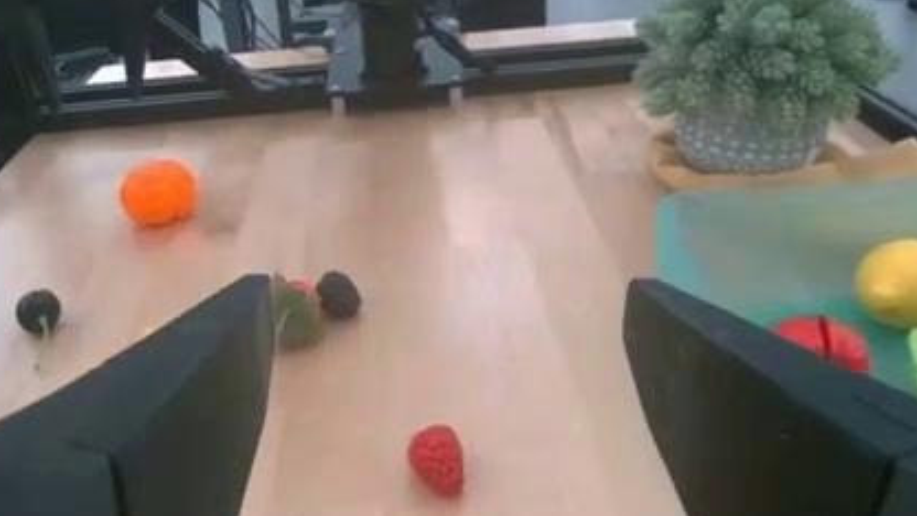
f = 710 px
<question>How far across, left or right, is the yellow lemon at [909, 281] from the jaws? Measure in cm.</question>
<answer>23.6 cm to the right, approximately.</answer>
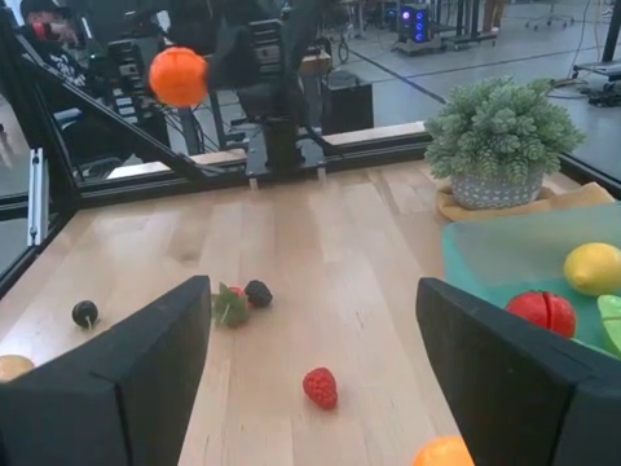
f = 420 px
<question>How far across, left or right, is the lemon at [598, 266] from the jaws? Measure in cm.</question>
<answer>24.4 cm to the right, approximately.</answer>
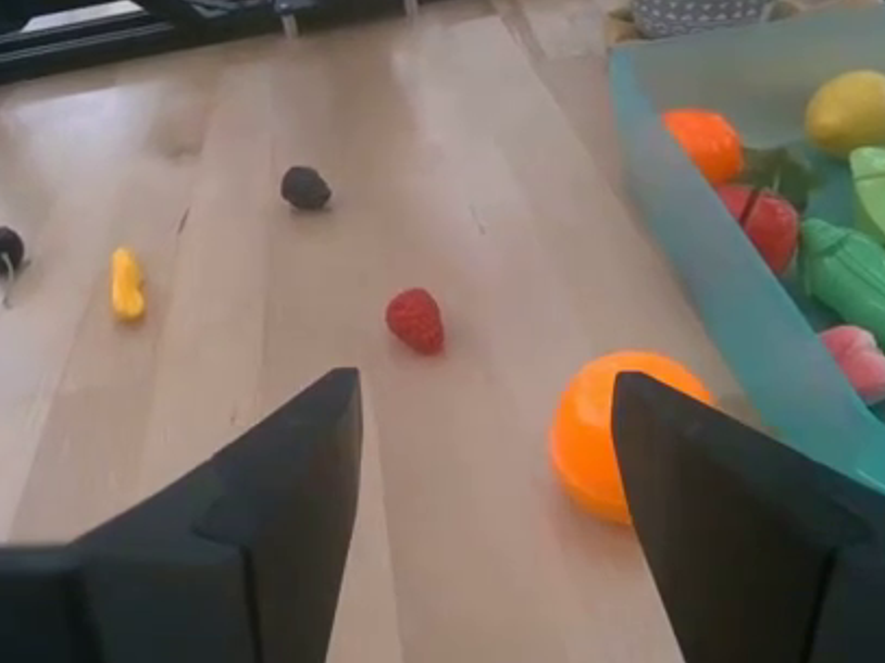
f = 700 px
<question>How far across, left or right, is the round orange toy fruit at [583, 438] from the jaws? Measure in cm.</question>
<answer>3.9 cm to the right, approximately.</answer>
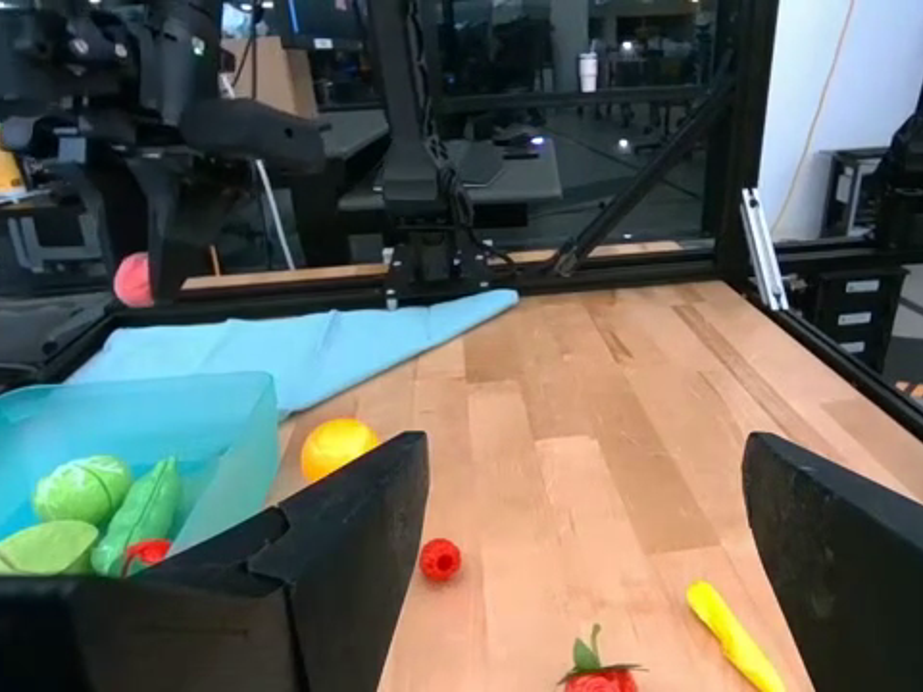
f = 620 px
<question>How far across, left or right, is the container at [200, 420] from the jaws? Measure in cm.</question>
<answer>25.3 cm to the left, approximately.</answer>
